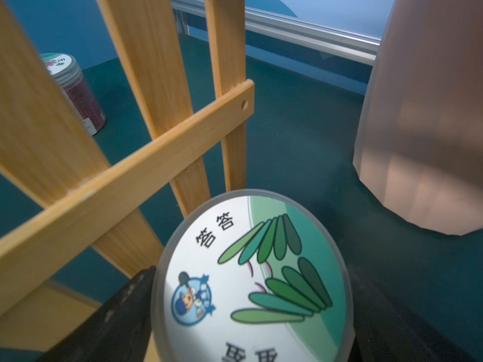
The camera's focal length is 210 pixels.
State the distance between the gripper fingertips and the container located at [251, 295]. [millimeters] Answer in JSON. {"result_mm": 15}
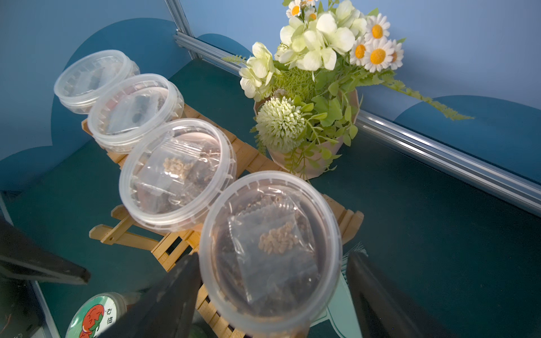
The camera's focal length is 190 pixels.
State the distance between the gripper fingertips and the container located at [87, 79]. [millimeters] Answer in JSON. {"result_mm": 229}
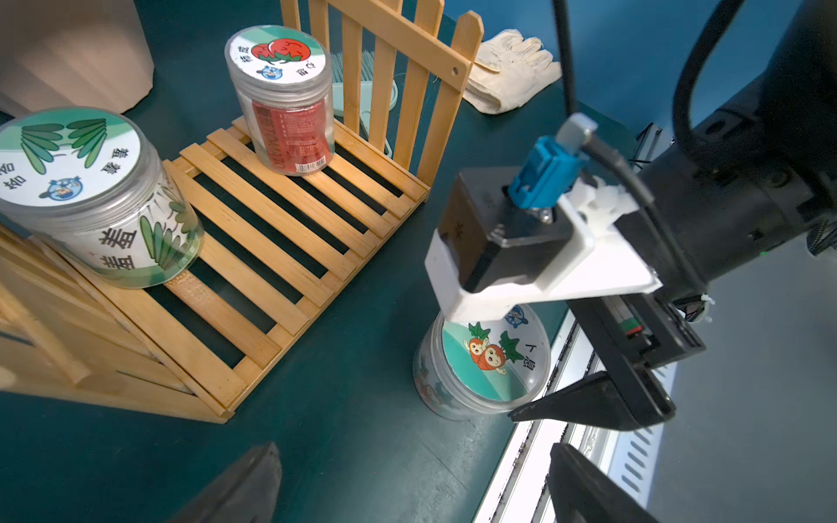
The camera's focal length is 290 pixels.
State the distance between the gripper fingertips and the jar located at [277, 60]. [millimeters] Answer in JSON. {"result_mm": 281}
